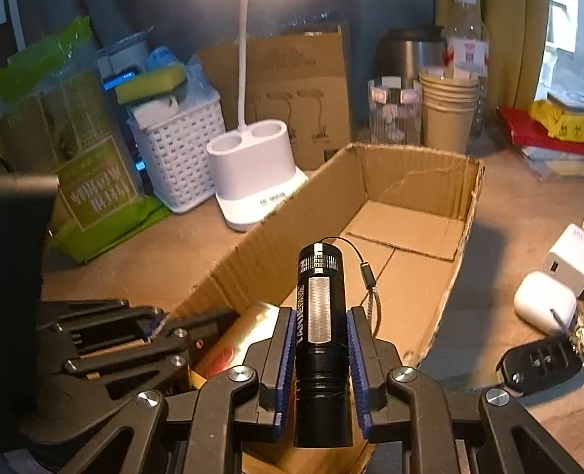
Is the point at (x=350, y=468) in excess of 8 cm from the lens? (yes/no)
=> yes
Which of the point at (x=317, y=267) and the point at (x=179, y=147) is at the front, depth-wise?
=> point at (x=317, y=267)
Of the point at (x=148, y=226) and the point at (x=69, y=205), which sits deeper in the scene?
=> point at (x=148, y=226)
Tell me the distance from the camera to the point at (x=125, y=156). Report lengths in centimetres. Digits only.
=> 31.5
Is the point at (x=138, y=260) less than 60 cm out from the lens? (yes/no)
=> yes
